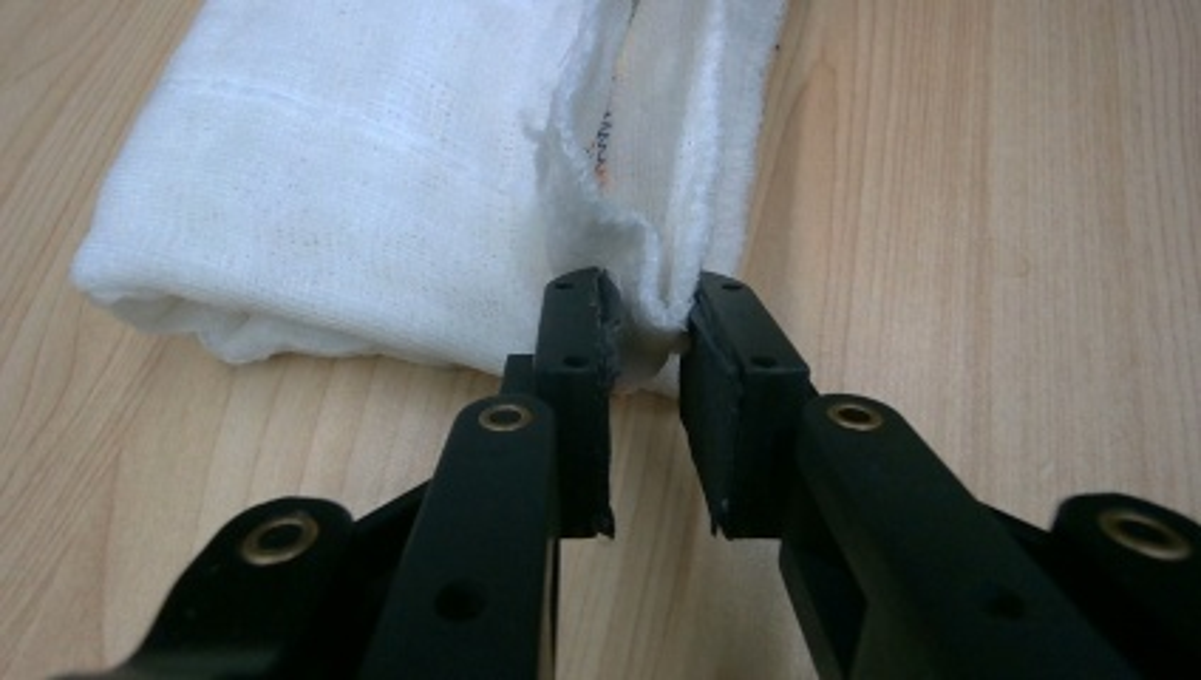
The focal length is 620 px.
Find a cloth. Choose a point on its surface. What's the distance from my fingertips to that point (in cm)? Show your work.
Where the fingertips would meet: pixel (655, 351), depth ≈ 11.2 cm
Cloth: pixel (395, 157), depth ≈ 12.1 cm
Forward = object depth − fingertip depth = 12.1 − 11.2 = 0.9 cm
Right of the fingertips ≈ -5.0 cm
Down from the fingertips ≈ -3.8 cm
Total distance = √(forward² + right² + down²) = √(0.9² + (-5.0)² + (-3.8)²) = 6.3 cm
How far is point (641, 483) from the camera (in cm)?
12.0
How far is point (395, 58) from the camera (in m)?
0.129
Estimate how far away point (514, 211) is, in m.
0.112
